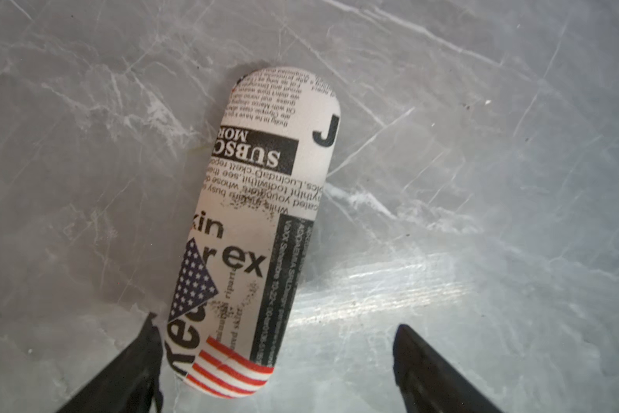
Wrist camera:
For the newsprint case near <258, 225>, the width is 5.6 centimetres.
